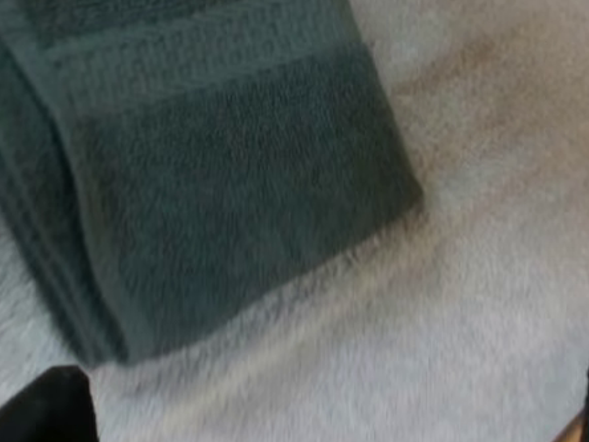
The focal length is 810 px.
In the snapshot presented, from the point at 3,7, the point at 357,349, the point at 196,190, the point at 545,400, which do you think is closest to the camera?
the point at 3,7

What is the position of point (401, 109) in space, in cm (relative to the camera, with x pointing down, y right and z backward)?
(-4.5, 4.3, -32.6)

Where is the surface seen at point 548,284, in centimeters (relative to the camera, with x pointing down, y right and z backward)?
(3.0, 12.0, -38.3)

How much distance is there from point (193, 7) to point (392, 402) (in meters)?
0.170

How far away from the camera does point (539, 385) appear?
38.0 cm

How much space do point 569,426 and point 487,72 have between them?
0.177 m

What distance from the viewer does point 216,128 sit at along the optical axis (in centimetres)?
27.3

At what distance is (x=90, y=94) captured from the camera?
247 mm

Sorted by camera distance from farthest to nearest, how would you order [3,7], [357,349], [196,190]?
[357,349]
[196,190]
[3,7]

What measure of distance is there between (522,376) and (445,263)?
7.4 cm

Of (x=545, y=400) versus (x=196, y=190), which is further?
(x=545, y=400)

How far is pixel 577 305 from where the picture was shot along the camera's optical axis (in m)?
0.397

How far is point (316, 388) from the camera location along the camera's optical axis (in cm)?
30.2

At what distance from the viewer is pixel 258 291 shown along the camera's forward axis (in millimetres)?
283

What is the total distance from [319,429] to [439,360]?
67mm

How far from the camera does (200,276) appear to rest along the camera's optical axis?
269 millimetres

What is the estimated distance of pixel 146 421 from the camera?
0.858 ft

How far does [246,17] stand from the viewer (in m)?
0.281

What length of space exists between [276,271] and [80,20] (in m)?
0.107

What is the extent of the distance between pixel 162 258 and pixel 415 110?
129 mm

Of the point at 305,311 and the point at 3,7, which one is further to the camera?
the point at 305,311

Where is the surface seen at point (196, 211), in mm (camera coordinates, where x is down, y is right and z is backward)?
(-3, -32, -269)
